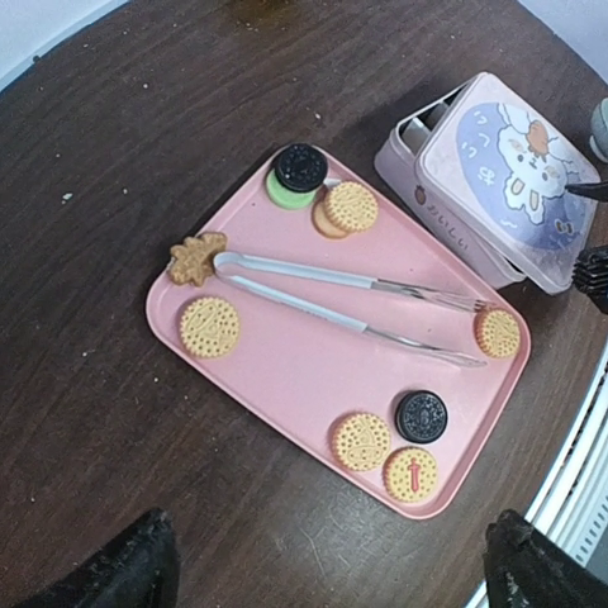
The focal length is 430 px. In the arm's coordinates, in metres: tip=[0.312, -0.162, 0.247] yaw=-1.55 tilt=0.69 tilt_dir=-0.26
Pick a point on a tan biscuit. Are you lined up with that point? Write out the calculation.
Tan biscuit: at (191, 266)
Spot straight below the gripper: (265, 453)
Error right in the image ≈ -0.063 m
Error up in the image ≈ 0.141 m
Image right, in the arm's axes = (cos(yaw), sin(yaw)) = (cos(-1.55), sin(-1.55)) = (0.021, -1.000)
Image up, in the arm's axes = (-sin(yaw), cos(yaw)) = (1.000, 0.021)
Move = error right × image right + error up × image up = -0.063 × (0.021, -1.000) + 0.141 × (1.000, 0.021) = (0.140, 0.066) m
Goal = tip + move = (0.312, -0.162) + (0.140, 0.066) = (0.452, -0.096) m
Distance to move = √(0.140² + 0.066²) = 0.155 m
Lined up (within 0.02 m)? 0.155 ≥ 0.02, so no
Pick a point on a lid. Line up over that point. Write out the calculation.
Lid: at (495, 158)
Spot straight below the gripper: (265, 453)
Error right in the image ≈ 0.192 m
Error up in the image ≈ 0.253 m
Image right, in the arm's axes = (cos(yaw), sin(yaw)) = (cos(-1.55), sin(-1.55)) = (0.021, -1.000)
Image up, in the arm's axes = (-sin(yaw), cos(yaw)) = (1.000, 0.021)
Move = error right × image right + error up × image up = 0.192 × (0.021, -1.000) + 0.253 × (1.000, 0.021) = (0.257, -0.187) m
Goal = tip + move = (0.312, -0.162) + (0.257, -0.187) = (0.569, -0.349) m
Distance to move = √(0.257² + (-0.187)²) = 0.318 m
Lined up already (within 0.02 m)? 0.318 ≥ 0.02, so no
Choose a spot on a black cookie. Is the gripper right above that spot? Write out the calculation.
Black cookie: at (422, 417)
Spot straight below the gripper: (265, 453)
Error right in the image ≈ 0.129 m
Error up in the image ≈ 0.028 m
Image right, in the arm's axes = (cos(yaw), sin(yaw)) = (cos(-1.55), sin(-1.55)) = (0.021, -1.000)
Image up, in the arm's axes = (-sin(yaw), cos(yaw)) = (1.000, 0.021)
Move = error right × image right + error up × image up = 0.129 × (0.021, -1.000) + 0.028 × (1.000, 0.021) = (0.031, -0.128) m
Goal = tip + move = (0.312, -0.162) + (0.031, -0.128) = (0.343, -0.290) m
Distance to move = √(0.031² + (-0.128)²) = 0.132 m
Lined up (within 0.02 m)? 0.132 ≥ 0.02, so no
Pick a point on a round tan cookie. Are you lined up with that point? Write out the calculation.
Round tan cookie: at (210, 323)
Spot straight below the gripper: (265, 453)
Error right in the image ≈ -0.045 m
Error up in the image ≈ 0.099 m
Image right, in the arm's axes = (cos(yaw), sin(yaw)) = (cos(-1.55), sin(-1.55)) = (0.021, -1.000)
Image up, in the arm's axes = (-sin(yaw), cos(yaw)) = (1.000, 0.021)
Move = error right × image right + error up × image up = -0.045 × (0.021, -1.000) + 0.099 × (1.000, 0.021) = (0.098, 0.047) m
Goal = tip + move = (0.312, -0.162) + (0.098, 0.047) = (0.410, -0.115) m
Distance to move = √(0.098² + 0.047²) = 0.109 m
Lined up (within 0.02 m)? 0.109 ≥ 0.02, so no
